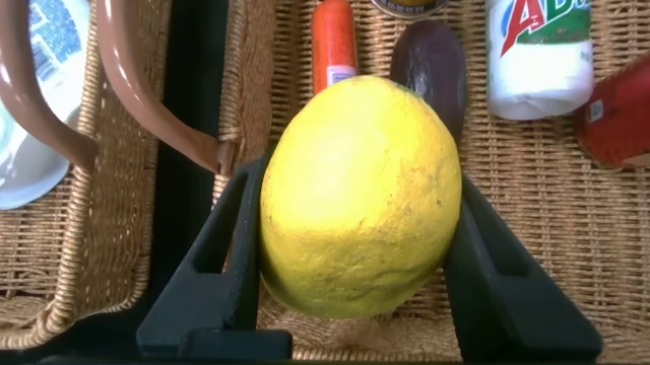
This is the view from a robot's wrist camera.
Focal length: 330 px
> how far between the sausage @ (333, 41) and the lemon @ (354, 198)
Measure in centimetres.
~14.7 cm.
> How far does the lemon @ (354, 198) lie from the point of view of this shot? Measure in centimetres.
~8.5 cm.
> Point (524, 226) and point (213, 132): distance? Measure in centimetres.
~21.4 cm.
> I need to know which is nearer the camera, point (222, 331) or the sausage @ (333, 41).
Point (222, 331).
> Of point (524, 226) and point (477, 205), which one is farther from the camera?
Point (524, 226).
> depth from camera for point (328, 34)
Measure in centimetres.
~20.1 cm.
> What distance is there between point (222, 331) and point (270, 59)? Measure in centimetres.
~18.5 cm.
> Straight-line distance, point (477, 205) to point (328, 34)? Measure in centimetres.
~14.5 cm.
